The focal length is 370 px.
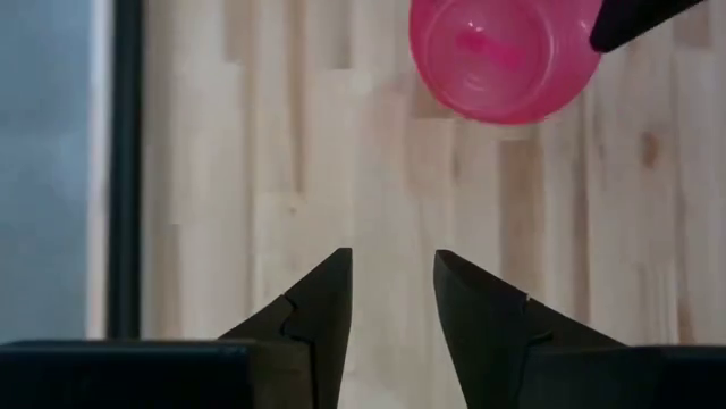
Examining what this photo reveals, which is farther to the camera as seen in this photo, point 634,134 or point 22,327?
point 634,134

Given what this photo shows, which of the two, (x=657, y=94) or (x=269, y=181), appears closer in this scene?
(x=269, y=181)

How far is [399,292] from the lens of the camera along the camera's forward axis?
0.333m

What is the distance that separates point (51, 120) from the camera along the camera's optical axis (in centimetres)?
31.6

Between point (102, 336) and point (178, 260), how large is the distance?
0.281ft

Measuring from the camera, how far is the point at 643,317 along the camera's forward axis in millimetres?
346

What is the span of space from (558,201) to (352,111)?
0.212 meters

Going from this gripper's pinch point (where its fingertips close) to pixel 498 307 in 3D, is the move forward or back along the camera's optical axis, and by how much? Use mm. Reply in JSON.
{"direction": "back", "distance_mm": 39}

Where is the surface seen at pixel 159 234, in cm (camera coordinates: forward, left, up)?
(32.0, 18.1, -2.3)

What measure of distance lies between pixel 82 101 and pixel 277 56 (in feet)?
0.570

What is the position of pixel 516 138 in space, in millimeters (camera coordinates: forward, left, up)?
(346, -142, 67)

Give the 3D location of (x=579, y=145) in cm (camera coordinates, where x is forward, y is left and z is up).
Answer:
(34.9, -20.4, 6.0)

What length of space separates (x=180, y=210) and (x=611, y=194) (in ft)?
1.315

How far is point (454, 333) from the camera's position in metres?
0.092

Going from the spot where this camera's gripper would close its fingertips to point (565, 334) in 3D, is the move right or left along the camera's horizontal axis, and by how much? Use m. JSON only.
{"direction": "right", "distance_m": 0.023}

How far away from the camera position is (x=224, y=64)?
0.330 m

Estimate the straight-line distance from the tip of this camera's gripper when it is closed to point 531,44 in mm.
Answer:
219

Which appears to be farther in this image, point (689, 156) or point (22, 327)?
point (689, 156)

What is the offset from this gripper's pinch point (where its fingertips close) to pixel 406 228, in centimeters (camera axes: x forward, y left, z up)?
(22.6, -2.7, 0.1)

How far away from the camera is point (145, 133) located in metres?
0.323

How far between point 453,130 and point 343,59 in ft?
0.397

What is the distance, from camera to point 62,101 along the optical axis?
316 millimetres

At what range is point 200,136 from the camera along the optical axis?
1.070 ft

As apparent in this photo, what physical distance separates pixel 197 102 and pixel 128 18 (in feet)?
0.310

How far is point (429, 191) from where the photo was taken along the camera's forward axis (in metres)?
0.339
